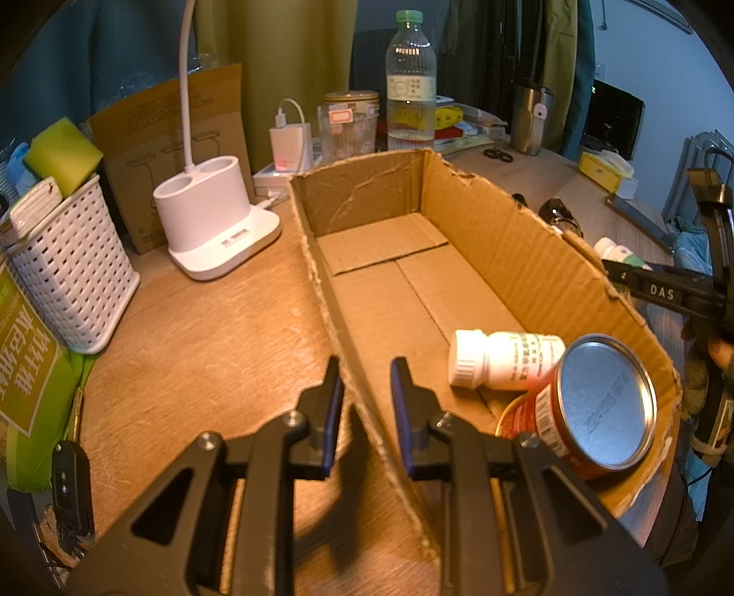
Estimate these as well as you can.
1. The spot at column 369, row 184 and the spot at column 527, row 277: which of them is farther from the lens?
spot at column 369, row 184
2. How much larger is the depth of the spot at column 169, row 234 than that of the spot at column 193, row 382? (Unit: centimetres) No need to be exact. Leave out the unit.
6
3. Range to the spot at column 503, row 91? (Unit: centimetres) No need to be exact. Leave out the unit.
83
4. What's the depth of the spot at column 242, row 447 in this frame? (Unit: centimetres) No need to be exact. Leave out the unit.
7
